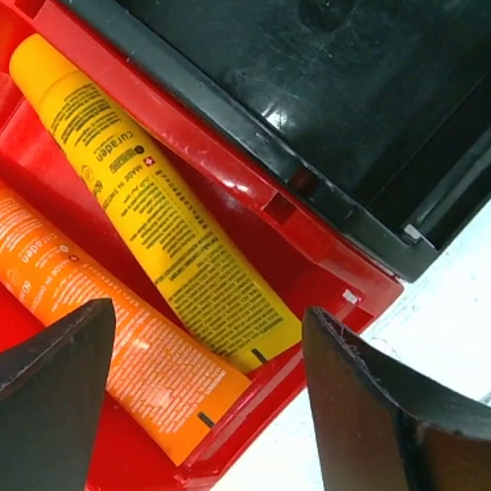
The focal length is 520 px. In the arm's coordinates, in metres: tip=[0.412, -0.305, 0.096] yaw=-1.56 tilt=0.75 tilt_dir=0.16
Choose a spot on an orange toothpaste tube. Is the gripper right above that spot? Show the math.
Orange toothpaste tube: at (177, 388)
Where the gripper would land: (222, 290)
Error right in the image ≈ -0.017 m
Error up in the image ≈ -0.039 m
Image right, in the arm's axes = (cos(yaw), sin(yaw)) = (cos(-1.56), sin(-1.56)) = (0.011, -1.000)
Image up, in the arm's axes = (-sin(yaw), cos(yaw)) = (1.000, 0.011)
Move = error right × image right + error up × image up = -0.017 × (0.011, -1.000) + (-0.039) × (1.000, 0.011) = (-0.039, 0.017) m
New position = tip + move = (0.412, -0.305) + (-0.039, 0.017) = (0.373, -0.288) m
Distance to move = √((-0.039)² + 0.017²) = 0.043 m
Lined up (within 0.02 m)? 0.043 ≥ 0.02, so no
